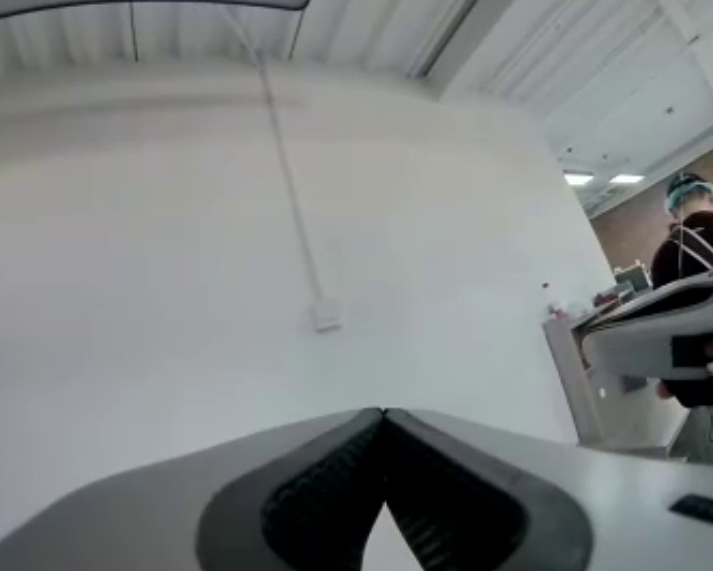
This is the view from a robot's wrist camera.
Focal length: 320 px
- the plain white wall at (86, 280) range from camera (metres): 0.821
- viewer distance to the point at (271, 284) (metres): 1.018
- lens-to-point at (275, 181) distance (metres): 1.130
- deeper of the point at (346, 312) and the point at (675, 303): point at (346, 312)
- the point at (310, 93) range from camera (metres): 1.320
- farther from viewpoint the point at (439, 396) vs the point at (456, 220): point at (456, 220)
